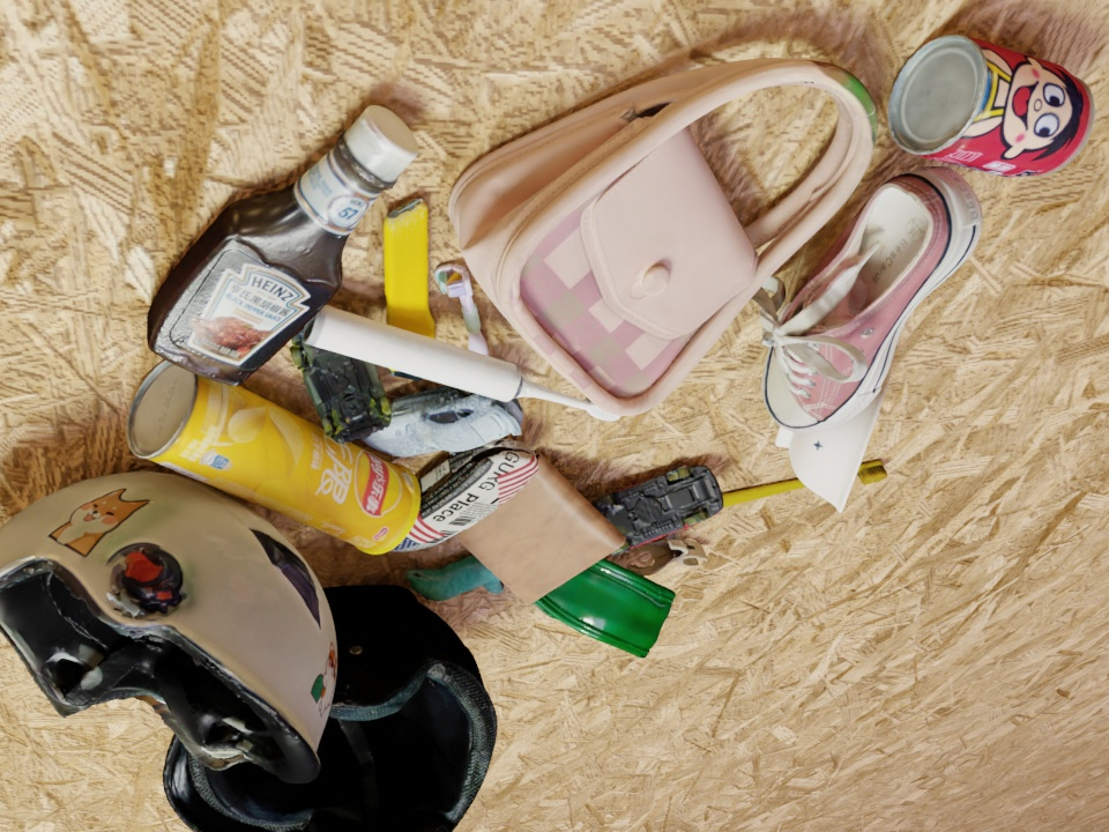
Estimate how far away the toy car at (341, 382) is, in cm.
70.1
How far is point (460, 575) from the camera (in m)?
0.945
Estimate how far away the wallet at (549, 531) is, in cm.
87.4
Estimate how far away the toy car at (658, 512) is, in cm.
90.3
